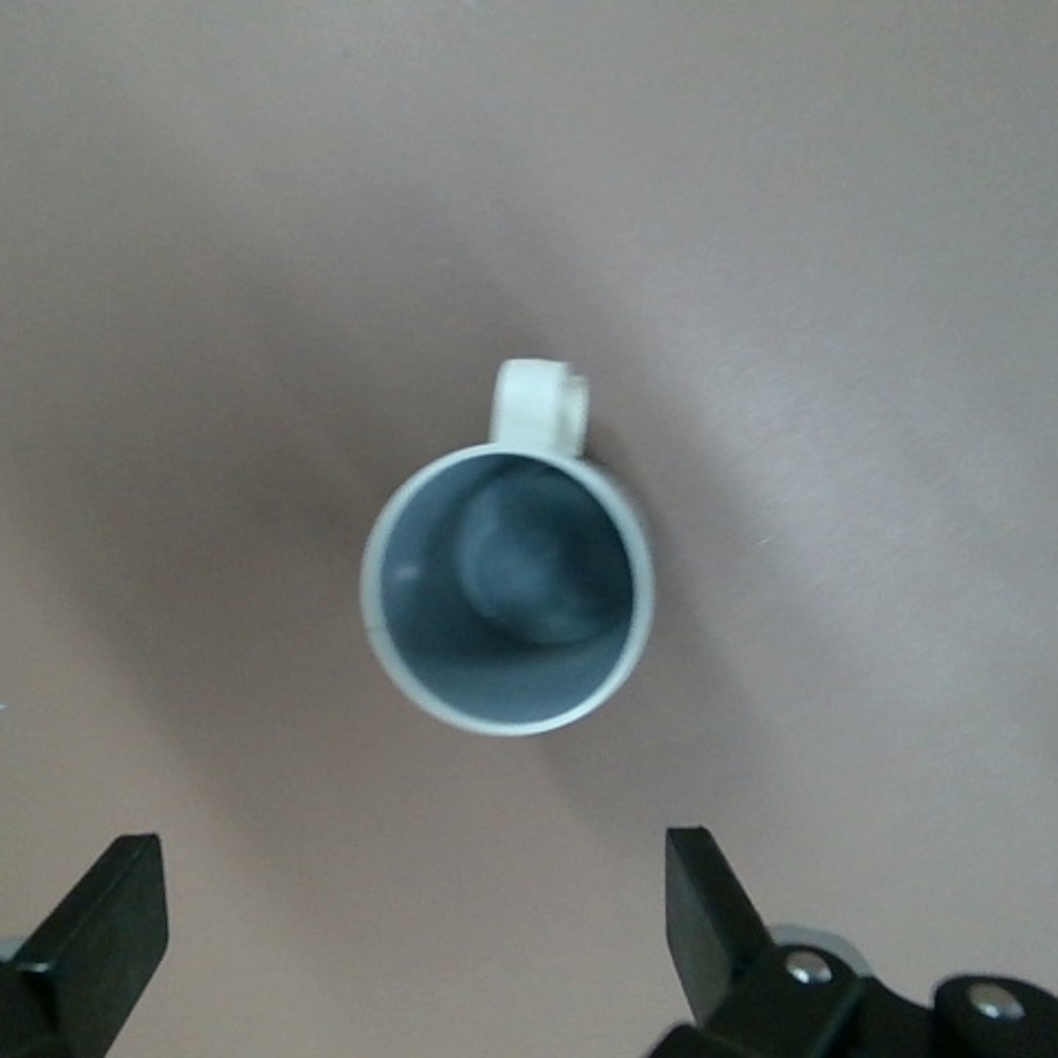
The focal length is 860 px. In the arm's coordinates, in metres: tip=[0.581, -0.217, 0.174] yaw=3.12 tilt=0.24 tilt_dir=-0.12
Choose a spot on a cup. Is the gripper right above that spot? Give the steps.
Cup: pixel (505, 563)
Spot straight below the gripper: (541, 653)
Offset right in the image ≈ -0.016 m
Offset up in the image ≈ 0.031 m
Image right, in the arm's axes = (cos(yaw), sin(yaw)) = (cos(3.12), sin(3.12)) = (-1.000, 0.022)
Image up, in the arm's axes = (-sin(yaw), cos(yaw)) = (-0.022, -1.000)
Move = offset right × image right + offset up × image up = -0.016 × (-1.000, 0.022) + 0.031 × (-0.022, -1.000) = (0.015, -0.031) m
Goal = tip + move = (0.581, -0.217) + (0.015, -0.031) = (0.596, -0.248) m
Distance to move = √(0.015² + (-0.031)²) = 0.034 m
Lined up (within 0.02 m)? 0.034 ≥ 0.02, so no
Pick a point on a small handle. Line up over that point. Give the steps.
Small handle: pixel (541, 395)
Spot straight below the gripper: (541, 653)
Offset right in the image ≈ 0.007 m
Offset up in the image ≈ 0.091 m
Image right, in the arm's axes = (cos(yaw), sin(yaw)) = (cos(3.12), sin(3.12)) = (-1.000, 0.022)
Image up, in the arm's axes = (-sin(yaw), cos(yaw)) = (-0.022, -1.000)
Move = offset right × image right + offset up × image up = 0.007 × (-1.000, 0.022) + 0.091 × (-0.022, -1.000) = (-0.009, -0.091) m
Goal = tip + move = (0.581, -0.217) + (-0.009, -0.091) = (0.572, -0.308) m
Distance to move = √((-0.009)² + (-0.091)²) = 0.091 m
Already lined up (within 0.02 m)? 0.091 ≥ 0.02, so no
